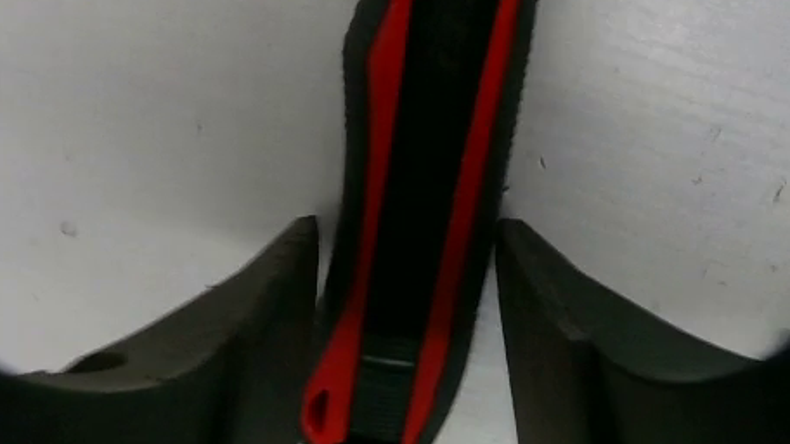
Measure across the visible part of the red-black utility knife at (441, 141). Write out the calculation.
True size ≈ 3.0 cm
Edge pixels: (346, 123), (508, 155)
Apparent size = √((508 − 346)² + (155 − 123)²) = 165 px
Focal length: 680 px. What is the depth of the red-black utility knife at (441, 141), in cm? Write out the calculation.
Depth = focal length × true size ÷ apparent size = 680 × 3.0 ÷ 165 = 12.4 cm
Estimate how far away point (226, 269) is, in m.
0.161
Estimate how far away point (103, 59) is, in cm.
13.8
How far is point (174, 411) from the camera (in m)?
0.062
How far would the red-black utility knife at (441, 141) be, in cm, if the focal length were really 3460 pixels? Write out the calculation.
Depth = focal length × true size ÷ apparent size = 3460 × 3.0 ÷ 165 = 62.9 cm
